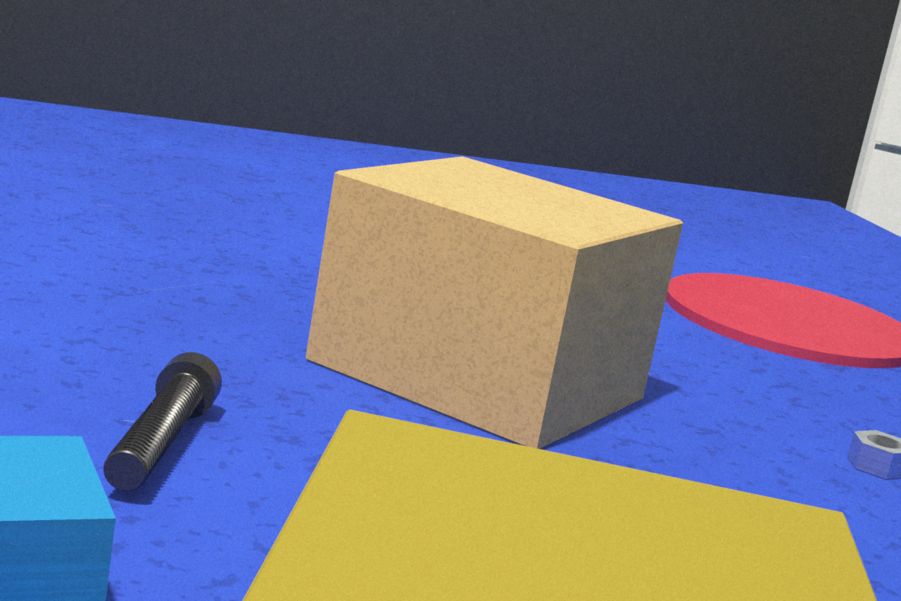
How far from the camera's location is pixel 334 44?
0.762 m

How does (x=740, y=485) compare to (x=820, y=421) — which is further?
(x=820, y=421)

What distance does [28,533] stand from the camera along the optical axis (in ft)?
0.750

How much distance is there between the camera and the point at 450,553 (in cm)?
24.8

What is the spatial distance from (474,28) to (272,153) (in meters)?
0.144

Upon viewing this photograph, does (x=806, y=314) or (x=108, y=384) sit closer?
(x=108, y=384)

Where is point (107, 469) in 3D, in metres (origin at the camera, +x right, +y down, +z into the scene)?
(-0.075, 0.037, 0.311)

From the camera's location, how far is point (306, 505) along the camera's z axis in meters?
0.256

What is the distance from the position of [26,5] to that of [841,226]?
454 millimetres

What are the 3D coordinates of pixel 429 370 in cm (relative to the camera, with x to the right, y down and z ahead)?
(-0.6, 2.0, 40.1)

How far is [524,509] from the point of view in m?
0.272

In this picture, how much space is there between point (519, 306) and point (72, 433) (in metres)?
0.120

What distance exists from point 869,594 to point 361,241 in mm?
191

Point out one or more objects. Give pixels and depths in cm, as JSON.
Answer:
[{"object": "bolt", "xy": [163, 419], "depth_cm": 33.3}, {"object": "box", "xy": [490, 295], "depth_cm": 38.7}]

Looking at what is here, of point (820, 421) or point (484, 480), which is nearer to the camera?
point (484, 480)

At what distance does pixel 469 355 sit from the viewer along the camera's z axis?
0.393m

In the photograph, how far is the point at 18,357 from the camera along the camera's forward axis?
0.386m

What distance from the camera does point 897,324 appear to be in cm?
58.3
